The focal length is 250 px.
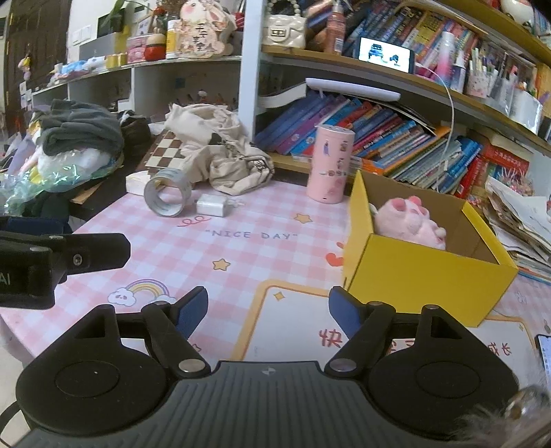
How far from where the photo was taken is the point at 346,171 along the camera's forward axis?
52.8cm

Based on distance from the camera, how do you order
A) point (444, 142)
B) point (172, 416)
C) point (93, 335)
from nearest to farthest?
point (172, 416), point (93, 335), point (444, 142)

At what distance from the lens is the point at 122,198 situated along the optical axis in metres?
0.50

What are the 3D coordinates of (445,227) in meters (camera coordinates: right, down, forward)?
(0.355, -0.003, 0.419)

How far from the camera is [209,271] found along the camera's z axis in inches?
13.84

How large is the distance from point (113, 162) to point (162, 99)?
0.43 meters

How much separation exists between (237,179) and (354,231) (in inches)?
12.15

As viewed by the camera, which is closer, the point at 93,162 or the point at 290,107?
the point at 93,162

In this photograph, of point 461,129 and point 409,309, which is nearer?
point 409,309

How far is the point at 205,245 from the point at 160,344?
341 mm

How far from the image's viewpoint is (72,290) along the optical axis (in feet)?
0.91

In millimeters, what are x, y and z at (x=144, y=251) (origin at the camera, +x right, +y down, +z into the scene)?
(-189, 35, 369)

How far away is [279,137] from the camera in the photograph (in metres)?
0.67

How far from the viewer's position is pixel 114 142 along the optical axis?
1.643 feet

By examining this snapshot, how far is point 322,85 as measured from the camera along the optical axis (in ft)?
1.62

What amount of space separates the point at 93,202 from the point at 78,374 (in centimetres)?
53.6

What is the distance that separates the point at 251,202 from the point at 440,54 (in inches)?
23.80

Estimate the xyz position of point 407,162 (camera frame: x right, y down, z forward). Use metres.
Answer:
(0.381, -0.181, 0.600)

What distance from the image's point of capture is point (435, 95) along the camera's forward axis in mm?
486

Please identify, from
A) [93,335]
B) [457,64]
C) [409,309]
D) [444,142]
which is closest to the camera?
[93,335]

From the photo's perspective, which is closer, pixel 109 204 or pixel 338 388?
pixel 338 388

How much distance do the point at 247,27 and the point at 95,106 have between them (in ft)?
1.37

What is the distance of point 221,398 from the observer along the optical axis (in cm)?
4.5
